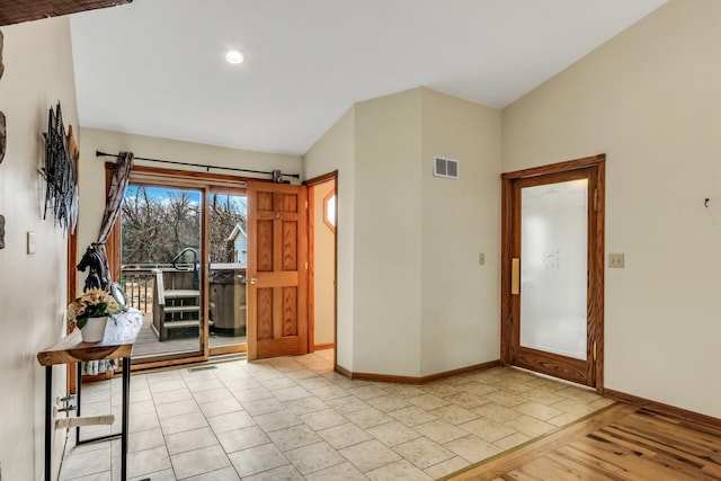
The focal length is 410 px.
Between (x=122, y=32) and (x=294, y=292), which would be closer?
(x=122, y=32)

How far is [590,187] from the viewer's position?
153 inches

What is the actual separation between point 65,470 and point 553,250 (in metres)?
4.37

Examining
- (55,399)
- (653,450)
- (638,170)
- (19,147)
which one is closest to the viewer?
(19,147)

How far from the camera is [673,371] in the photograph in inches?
128

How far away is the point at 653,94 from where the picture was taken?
3.42 meters

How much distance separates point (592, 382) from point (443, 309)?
4.94 ft

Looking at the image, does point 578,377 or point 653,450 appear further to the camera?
point 578,377

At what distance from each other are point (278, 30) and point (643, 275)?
357 cm

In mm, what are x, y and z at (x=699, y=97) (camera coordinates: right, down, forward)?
(2638, -1115, 3170)

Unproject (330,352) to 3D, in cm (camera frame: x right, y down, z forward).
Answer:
(-38, 143, 521)

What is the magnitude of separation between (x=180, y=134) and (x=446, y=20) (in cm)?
295

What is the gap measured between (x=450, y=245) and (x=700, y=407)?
235 cm

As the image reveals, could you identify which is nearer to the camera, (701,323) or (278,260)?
(701,323)

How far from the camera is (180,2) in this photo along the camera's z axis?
2693 millimetres

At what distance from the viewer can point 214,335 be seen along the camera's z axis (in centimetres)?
559

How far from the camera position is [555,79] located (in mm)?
4113

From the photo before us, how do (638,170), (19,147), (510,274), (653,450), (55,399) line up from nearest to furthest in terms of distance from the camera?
(19,147) < (55,399) < (653,450) < (638,170) < (510,274)

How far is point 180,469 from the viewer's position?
8.14 feet

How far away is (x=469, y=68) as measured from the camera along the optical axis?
3795 millimetres

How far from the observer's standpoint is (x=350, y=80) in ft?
12.4

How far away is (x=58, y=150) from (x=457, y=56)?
121 inches

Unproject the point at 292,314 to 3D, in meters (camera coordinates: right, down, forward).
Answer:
(-0.85, 0.92, 5.05)
